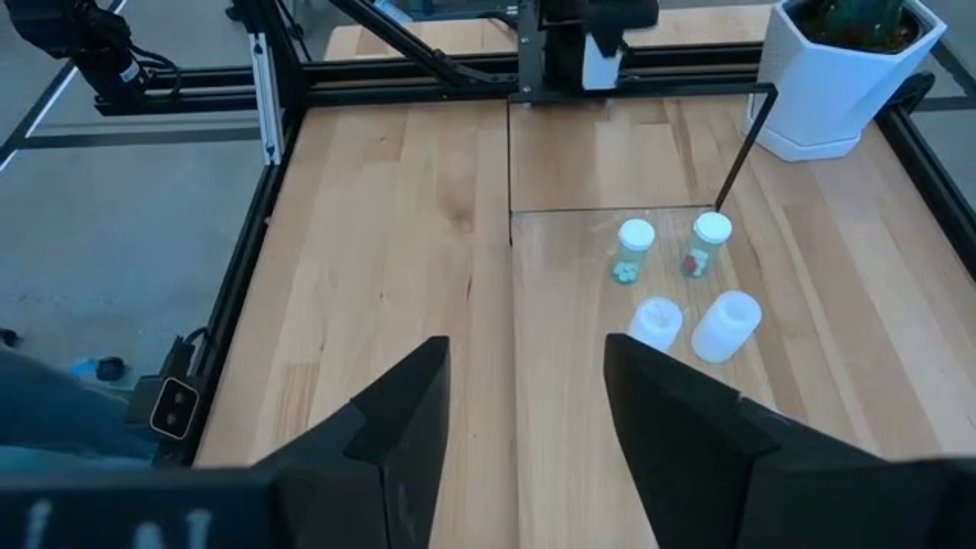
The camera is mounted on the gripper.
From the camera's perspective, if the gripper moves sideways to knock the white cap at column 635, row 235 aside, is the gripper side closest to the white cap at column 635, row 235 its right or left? Right
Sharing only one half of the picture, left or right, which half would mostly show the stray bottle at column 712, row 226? Right
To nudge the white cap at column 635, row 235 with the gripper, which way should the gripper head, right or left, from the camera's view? Right
